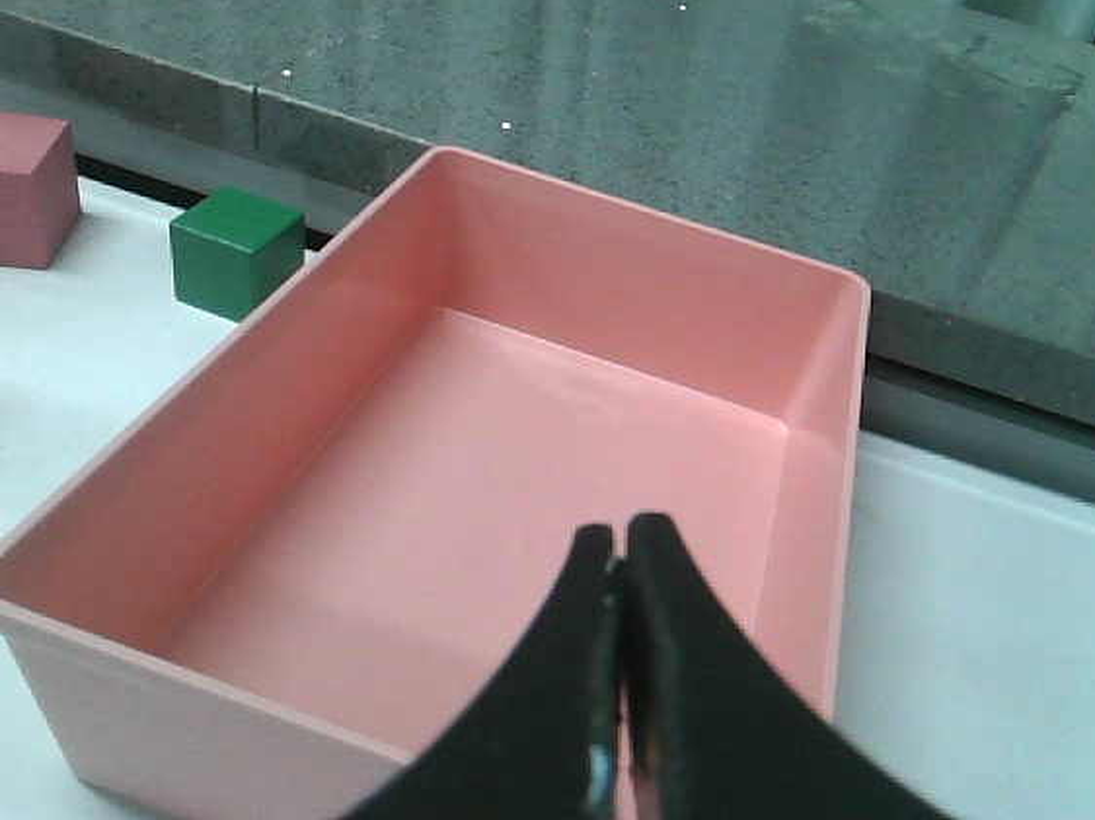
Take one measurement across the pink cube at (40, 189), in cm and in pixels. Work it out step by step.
True span ≈ 8.1 cm
Edges: (40, 117), (40, 267)
Apparent span = 267 - 117 = 150 px
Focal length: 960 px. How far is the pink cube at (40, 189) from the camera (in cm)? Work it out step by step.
Distance = focal length * true span / apparent span = 960 * 8.1 / 150 = 51.8 cm
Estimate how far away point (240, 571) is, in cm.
38.9
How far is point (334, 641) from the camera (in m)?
0.374
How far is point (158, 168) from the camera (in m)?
0.576
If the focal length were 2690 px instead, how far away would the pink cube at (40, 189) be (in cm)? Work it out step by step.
Distance = focal length * true span / apparent span = 2690 * 8.1 / 150 = 145.3 cm
